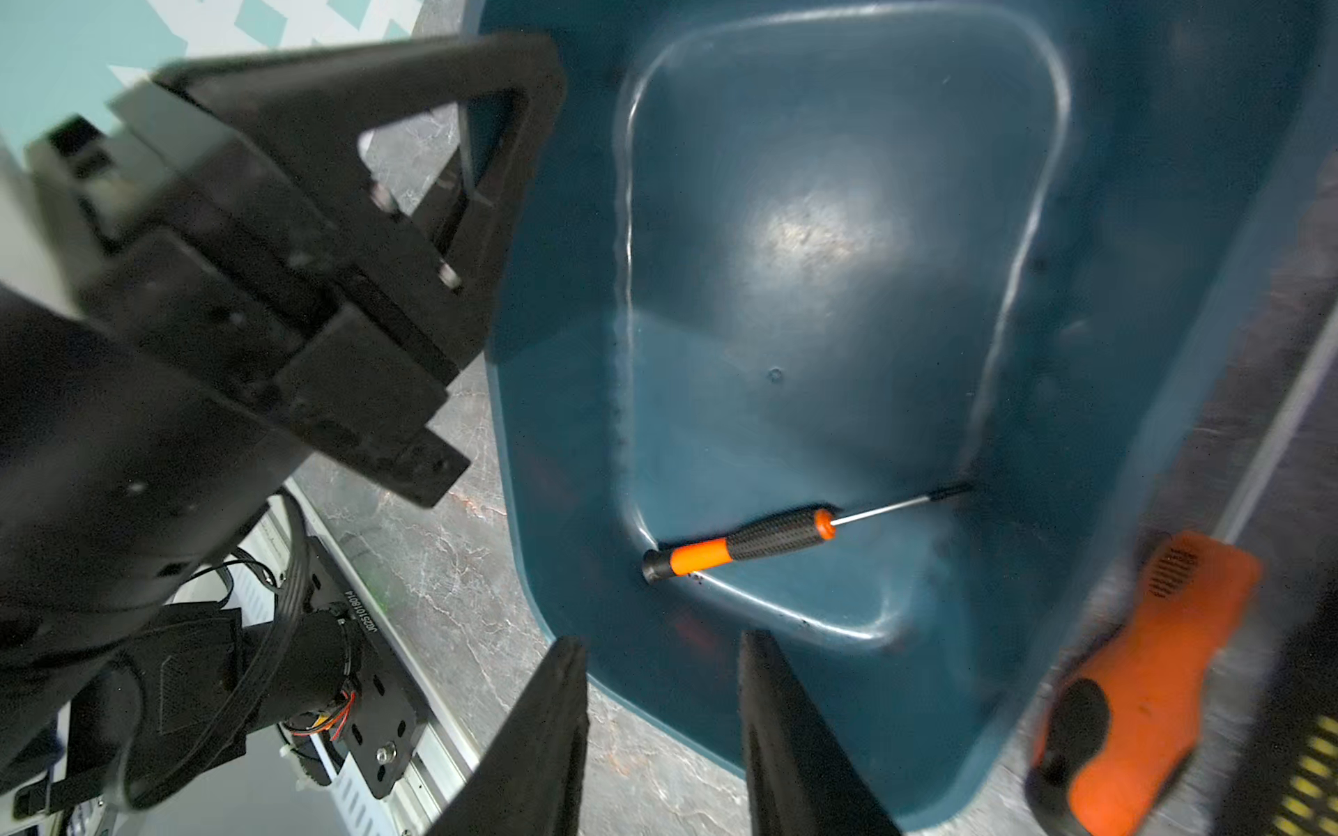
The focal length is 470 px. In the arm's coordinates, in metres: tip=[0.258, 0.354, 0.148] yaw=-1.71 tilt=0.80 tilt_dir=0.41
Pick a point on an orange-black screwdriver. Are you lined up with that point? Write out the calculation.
Orange-black screwdriver: pixel (746, 538)
Going straight down, the gripper lands at: (797, 584)
Offset right in the picture: about -0.017 m
Offset up in the picture: about 0.018 m
Picture right, in the arm's axes = (cos(yaw), sin(yaw)) = (cos(-1.71), sin(-1.71)) = (-0.139, -0.990)
Picture up, in the arm's axes = (-sin(yaw), cos(yaw)) = (0.990, -0.139)
Move = offset right * picture right + offset up * picture up = -0.017 * (-0.139, -0.990) + 0.018 * (0.990, -0.139) = (0.020, 0.014) m
New position = tip + move = (0.258, 0.354) + (0.020, 0.014) = (0.278, 0.368) m
Length of the move = sqrt(0.020^2 + 0.014^2) = 0.024 m
Lined up (within 0.02 m)? 0.024 >= 0.02, so no
